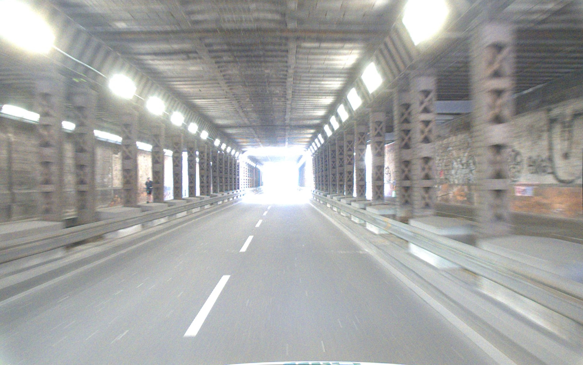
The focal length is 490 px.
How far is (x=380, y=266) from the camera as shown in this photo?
30.2 ft

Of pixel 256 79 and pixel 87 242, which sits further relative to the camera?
pixel 256 79

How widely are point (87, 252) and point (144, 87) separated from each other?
23.1ft

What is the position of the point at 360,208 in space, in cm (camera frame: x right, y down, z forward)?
(212, 90, 1618)

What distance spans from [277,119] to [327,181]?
8.82 m

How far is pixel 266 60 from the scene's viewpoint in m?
13.8

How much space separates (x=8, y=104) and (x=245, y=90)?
9.28 meters

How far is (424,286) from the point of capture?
729cm

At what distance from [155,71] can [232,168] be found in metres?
29.9

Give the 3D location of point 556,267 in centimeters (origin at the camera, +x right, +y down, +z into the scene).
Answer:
(238, 76, 448)

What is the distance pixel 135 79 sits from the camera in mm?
14693

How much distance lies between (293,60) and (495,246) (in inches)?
364

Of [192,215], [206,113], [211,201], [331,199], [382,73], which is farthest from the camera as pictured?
[211,201]

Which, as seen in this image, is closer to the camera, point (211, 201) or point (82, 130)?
point (82, 130)

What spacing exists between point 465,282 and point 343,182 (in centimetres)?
1922

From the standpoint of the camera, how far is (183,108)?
2106 centimetres

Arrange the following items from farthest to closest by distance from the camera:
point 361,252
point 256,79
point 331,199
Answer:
point 331,199, point 256,79, point 361,252

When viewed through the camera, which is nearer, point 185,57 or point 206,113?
point 185,57

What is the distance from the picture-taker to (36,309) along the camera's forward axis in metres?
6.26

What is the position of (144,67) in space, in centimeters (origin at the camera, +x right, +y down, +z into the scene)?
(-437, -306, 1414)

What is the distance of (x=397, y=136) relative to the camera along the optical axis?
39.7 feet

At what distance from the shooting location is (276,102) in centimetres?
2131

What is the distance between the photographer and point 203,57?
13210mm
